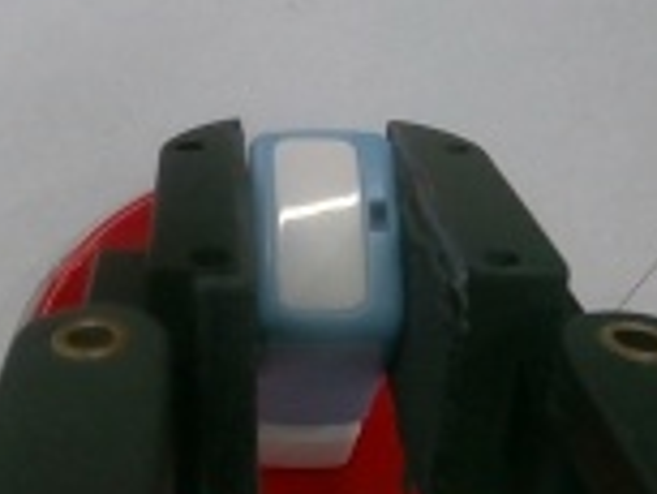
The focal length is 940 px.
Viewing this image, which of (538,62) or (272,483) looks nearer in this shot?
(272,483)

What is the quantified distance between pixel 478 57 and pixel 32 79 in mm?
88

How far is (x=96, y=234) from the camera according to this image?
0.14 meters

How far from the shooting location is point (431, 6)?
0.20 metres

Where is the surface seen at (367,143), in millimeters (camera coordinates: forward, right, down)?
(106, 4, -11)

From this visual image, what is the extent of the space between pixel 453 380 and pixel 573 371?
1.3 cm

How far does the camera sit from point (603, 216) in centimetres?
17.4

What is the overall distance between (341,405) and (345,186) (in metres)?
0.03

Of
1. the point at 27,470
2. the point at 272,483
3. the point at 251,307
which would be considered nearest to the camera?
the point at 27,470

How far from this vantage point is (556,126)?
18.3 centimetres

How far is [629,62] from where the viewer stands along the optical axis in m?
0.19

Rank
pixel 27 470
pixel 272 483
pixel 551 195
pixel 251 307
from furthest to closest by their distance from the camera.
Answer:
1. pixel 551 195
2. pixel 272 483
3. pixel 251 307
4. pixel 27 470

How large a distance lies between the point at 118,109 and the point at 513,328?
11.3cm

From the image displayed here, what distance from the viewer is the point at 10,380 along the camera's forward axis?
0.230ft

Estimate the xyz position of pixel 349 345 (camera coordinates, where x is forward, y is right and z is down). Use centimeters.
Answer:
(9.8, 0.2, 1.0)

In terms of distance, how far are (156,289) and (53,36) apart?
115mm

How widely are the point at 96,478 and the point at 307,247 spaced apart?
4.3 centimetres

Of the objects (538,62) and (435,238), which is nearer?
(435,238)

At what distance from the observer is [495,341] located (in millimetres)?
84

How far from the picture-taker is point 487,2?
0.647 feet

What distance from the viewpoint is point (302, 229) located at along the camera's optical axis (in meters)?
0.10

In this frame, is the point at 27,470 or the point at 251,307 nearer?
the point at 27,470

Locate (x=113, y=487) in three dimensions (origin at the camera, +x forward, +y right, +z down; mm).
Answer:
(60, -14, 16)
